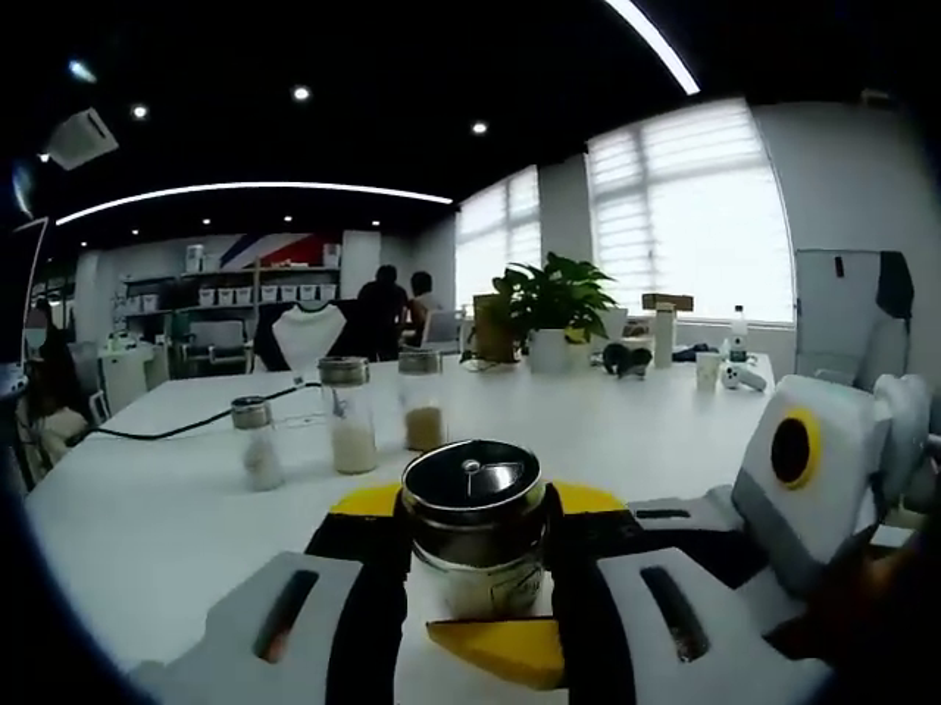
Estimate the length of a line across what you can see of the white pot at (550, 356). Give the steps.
Actual span ≈ 11.5 cm
Edges: (530, 351), (568, 351)
Apparent span = 568 - 530 = 38 px
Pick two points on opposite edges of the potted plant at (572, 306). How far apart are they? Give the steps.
Actual span ≈ 32.7 cm
Edges: (507, 326), (609, 296)
Apparent span = √((609 - 507)² + (326 - 296)²) = 106 px
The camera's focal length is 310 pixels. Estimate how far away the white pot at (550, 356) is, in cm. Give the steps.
Depth = focal length × actual span / apparent span = 310 × 11.5 / 38 = 93.8 cm
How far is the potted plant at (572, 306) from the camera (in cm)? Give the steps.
Depth = focal length × actual span / apparent span = 310 × 32.7 / 106 = 95.6 cm
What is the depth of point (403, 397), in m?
0.361
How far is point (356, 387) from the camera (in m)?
0.292
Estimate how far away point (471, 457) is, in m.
0.100
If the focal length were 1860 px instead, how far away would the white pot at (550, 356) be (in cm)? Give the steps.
Depth = focal length × actual span / apparent span = 1860 × 11.5 / 38 = 562.9 cm
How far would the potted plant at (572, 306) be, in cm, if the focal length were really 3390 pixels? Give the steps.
Depth = focal length × actual span / apparent span = 3390 × 32.7 / 106 = 1045.8 cm
